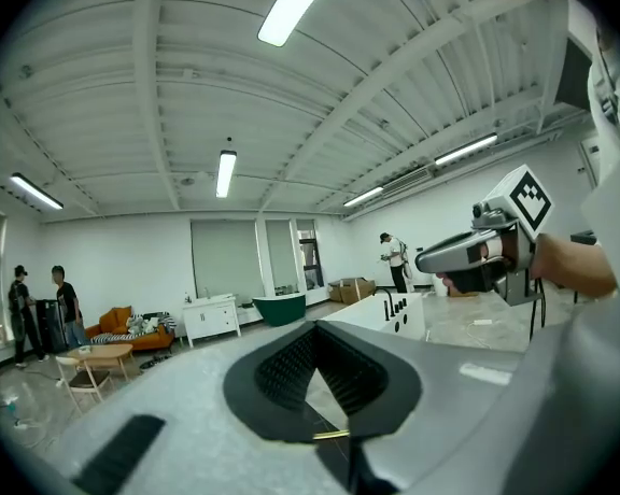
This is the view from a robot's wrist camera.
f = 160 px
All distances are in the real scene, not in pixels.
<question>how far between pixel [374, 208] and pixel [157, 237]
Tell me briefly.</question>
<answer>Roughly 5.73 meters.</answer>
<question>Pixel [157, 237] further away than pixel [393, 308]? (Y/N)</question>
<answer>Y</answer>
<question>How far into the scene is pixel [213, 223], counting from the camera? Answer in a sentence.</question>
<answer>It's about 3.66 meters away.</answer>
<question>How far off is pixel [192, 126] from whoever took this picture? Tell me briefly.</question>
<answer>Somewhere near 1.39 meters.</answer>
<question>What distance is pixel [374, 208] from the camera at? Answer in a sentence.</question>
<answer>That's 4.72 meters.</answer>
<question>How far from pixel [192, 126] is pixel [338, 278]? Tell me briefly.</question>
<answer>Somewhere around 5.18 meters.</answer>
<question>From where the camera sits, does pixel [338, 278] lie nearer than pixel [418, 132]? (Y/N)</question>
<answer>N</answer>
